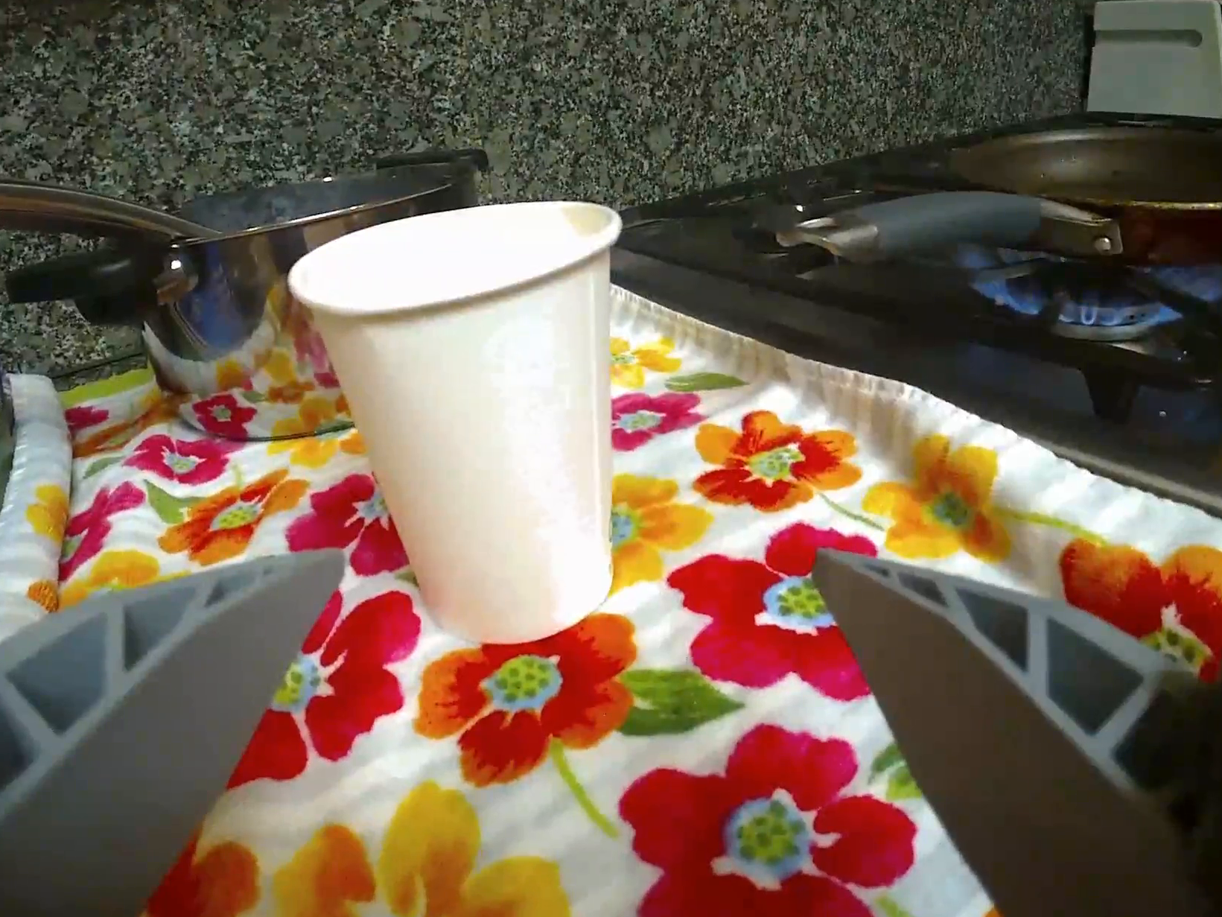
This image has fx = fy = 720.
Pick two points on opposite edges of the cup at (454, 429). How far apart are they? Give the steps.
True span ≈ 12.5 cm
Opposite edges: (454, 211), (454, 634)
Span in pixels = 634 − 211 = 423 px
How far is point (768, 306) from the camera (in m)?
0.39
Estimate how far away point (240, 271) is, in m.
0.31
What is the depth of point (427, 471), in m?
0.17
